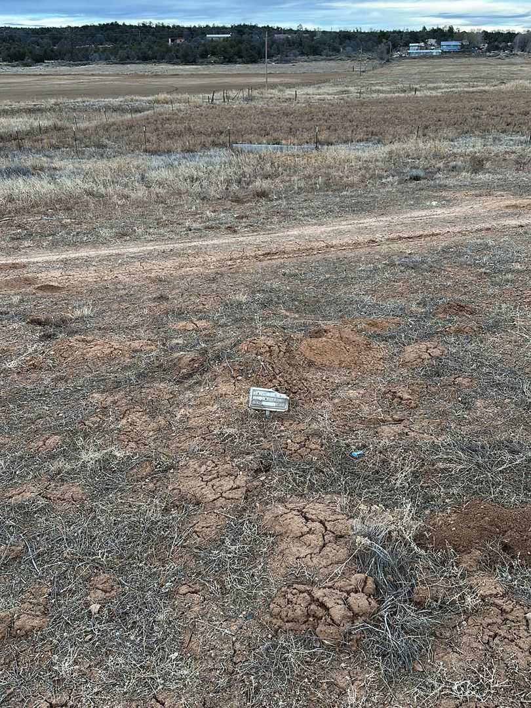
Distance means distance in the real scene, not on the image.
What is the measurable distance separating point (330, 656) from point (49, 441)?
2.70m

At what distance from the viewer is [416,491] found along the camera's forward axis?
3.67 metres

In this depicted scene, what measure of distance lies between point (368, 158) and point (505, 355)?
12857 millimetres

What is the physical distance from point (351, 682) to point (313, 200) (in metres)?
11.1

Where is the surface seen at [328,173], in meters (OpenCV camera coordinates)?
(1.73, -4.94, 14.75)

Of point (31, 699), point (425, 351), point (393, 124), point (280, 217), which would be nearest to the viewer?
point (31, 699)

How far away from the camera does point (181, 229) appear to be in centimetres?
1044

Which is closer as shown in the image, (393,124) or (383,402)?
(383,402)

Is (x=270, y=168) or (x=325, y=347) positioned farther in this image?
(x=270, y=168)

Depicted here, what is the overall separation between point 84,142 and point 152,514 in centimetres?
2102

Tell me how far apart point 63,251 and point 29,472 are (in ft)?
20.5

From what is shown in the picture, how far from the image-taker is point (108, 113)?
105 feet

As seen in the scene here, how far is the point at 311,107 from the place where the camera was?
33062 mm

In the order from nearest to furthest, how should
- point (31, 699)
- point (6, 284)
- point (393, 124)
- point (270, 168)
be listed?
1. point (31, 699)
2. point (6, 284)
3. point (270, 168)
4. point (393, 124)

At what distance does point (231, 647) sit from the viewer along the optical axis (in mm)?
2719

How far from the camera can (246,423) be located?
174 inches

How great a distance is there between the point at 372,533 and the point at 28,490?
7.76 feet

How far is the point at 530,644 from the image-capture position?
8.72 feet

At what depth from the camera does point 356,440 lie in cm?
418

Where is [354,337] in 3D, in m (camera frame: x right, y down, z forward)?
(0.96, -0.18, 5.77)

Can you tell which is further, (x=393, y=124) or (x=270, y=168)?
(x=393, y=124)

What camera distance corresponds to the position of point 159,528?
3.46 m

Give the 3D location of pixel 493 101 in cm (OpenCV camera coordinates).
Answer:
(1409, -1563, 3338)
